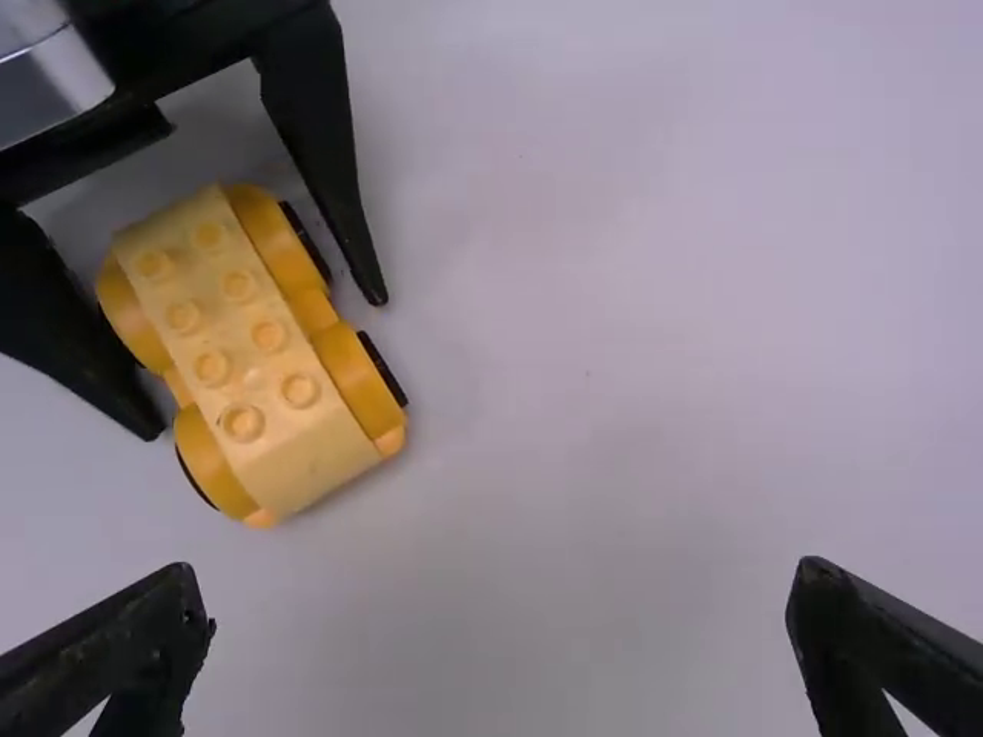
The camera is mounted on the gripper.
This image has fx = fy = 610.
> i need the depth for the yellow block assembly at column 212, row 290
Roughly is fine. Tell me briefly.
About 6 in.
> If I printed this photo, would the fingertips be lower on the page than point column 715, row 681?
No.
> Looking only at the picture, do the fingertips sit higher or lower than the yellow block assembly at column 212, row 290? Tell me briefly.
In the picture, the fingertips appear lower than the yellow block assembly at column 212, row 290.
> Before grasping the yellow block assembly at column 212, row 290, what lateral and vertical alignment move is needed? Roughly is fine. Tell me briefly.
Correction is 3 in to the left and 1 in up.
